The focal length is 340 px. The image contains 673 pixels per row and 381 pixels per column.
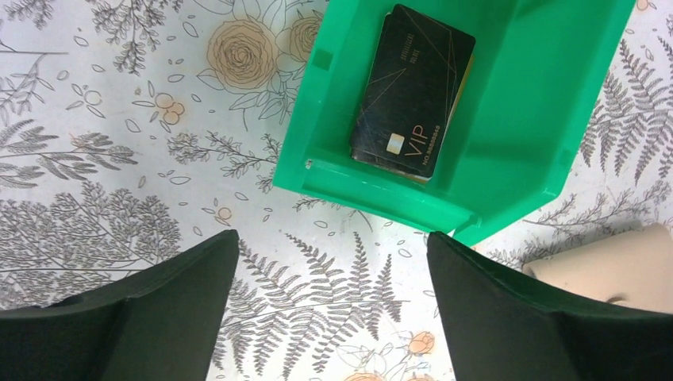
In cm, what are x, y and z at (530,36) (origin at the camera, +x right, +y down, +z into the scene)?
(10.8, -8.9, 19.0)

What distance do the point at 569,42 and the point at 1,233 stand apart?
0.312 m

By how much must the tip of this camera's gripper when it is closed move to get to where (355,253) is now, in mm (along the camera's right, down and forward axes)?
(13, 20, 73)

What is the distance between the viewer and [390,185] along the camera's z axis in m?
0.173

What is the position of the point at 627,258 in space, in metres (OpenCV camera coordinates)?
(0.203, 0.045, 0.237)

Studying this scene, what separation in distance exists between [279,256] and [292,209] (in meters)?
0.031

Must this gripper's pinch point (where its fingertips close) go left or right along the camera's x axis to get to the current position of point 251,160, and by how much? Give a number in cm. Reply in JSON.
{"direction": "left", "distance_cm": 5.0}

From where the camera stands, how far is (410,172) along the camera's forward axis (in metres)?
0.209

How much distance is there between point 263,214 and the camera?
0.686 ft

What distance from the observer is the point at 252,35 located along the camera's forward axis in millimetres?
194

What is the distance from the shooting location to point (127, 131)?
0.191 m

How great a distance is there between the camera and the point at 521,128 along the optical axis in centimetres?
17.3

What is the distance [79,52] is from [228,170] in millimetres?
98

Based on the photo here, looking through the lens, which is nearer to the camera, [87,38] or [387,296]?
[87,38]

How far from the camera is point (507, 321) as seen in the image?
0.267 feet

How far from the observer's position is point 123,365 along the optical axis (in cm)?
7.0

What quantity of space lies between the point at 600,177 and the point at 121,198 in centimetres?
31.8

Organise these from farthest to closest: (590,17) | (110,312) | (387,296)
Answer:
(387,296)
(590,17)
(110,312)

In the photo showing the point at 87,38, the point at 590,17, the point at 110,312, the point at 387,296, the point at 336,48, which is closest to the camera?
the point at 110,312

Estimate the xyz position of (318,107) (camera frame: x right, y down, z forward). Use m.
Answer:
(-0.008, -0.034, 0.133)

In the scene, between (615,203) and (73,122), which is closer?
(73,122)

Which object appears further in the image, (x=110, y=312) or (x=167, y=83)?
(x=167, y=83)

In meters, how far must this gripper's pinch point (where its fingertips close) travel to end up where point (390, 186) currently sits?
0.043

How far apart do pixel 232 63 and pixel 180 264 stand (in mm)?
134

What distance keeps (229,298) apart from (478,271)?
0.164m

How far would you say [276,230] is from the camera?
0.212 m

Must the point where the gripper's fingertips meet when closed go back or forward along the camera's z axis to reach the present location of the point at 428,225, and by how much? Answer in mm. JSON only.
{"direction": "forward", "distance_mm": 40}
